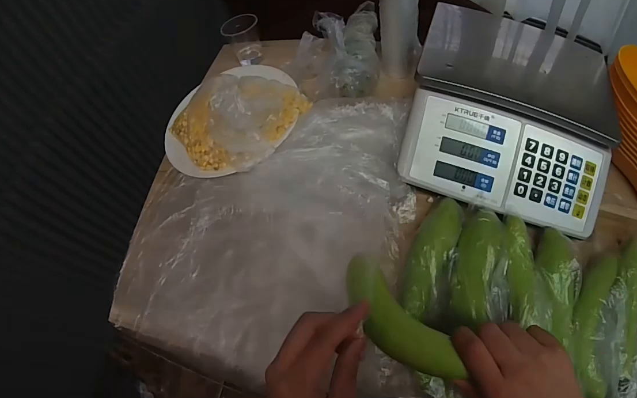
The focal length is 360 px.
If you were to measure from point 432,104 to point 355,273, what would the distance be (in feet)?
0.79

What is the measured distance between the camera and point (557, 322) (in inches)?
12.44

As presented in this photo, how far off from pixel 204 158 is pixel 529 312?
0.49m

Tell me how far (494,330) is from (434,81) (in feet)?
1.01

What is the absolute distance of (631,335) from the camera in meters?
0.29

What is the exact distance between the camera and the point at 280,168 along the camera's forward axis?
52.1cm

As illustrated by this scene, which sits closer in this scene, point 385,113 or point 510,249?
point 510,249

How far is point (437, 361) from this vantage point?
28.6cm

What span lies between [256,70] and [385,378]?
0.54 m

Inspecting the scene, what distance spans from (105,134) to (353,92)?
1009 mm

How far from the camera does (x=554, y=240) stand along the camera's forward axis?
1.186ft

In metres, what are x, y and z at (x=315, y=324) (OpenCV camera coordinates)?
(-0.002, 0.095, 0.257)

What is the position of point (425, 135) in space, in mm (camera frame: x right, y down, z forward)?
(135, -85, 437)

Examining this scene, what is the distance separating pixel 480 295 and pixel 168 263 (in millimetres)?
422

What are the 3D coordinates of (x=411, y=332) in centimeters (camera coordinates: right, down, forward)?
(8.4, 11.8, 29.4)

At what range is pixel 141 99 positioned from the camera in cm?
122.7

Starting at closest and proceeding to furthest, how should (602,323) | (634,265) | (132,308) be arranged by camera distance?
(602,323) < (634,265) < (132,308)

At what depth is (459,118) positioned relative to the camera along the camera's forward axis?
0.42m

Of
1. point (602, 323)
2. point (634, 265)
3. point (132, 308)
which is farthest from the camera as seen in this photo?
point (132, 308)

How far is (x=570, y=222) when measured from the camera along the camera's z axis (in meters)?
0.37

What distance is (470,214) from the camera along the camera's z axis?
40.9cm

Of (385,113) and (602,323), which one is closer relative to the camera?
(602,323)
